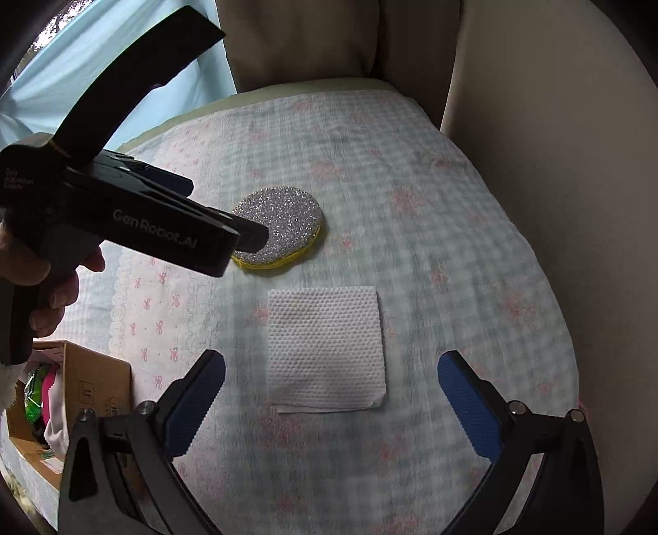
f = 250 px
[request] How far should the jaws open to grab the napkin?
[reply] 0.099 m or so.
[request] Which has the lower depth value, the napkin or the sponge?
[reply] Closer: the napkin
